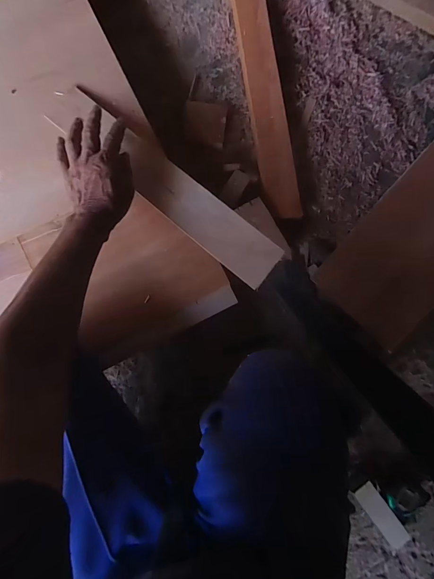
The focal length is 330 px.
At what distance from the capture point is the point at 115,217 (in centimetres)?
45.0

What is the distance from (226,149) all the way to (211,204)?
218 mm

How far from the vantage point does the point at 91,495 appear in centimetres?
35.8

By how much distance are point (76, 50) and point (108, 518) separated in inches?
27.73

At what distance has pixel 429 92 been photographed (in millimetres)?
686

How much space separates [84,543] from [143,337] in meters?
0.258

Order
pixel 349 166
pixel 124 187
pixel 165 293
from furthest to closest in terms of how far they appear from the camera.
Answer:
pixel 349 166
pixel 165 293
pixel 124 187

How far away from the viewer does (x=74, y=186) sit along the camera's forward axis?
0.452 metres

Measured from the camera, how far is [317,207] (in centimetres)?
65.1

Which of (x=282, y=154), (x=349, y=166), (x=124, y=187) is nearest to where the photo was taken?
(x=124, y=187)

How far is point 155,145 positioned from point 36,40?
293 mm

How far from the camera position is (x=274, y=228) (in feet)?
1.942

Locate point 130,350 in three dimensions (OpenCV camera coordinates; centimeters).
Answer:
(-13.5, 9.5, 50.9)

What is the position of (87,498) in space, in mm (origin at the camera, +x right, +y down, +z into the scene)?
(-142, 229, 358)

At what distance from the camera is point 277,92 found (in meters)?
0.617

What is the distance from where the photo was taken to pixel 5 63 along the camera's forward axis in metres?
0.550

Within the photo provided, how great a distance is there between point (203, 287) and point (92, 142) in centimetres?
26.5

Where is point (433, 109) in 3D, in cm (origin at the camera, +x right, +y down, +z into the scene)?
(45.3, -37.8, 68.5)

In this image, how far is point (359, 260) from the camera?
2.104 ft

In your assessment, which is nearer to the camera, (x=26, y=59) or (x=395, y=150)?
(x=26, y=59)

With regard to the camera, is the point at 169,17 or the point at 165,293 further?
the point at 169,17

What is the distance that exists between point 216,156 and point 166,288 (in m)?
0.300
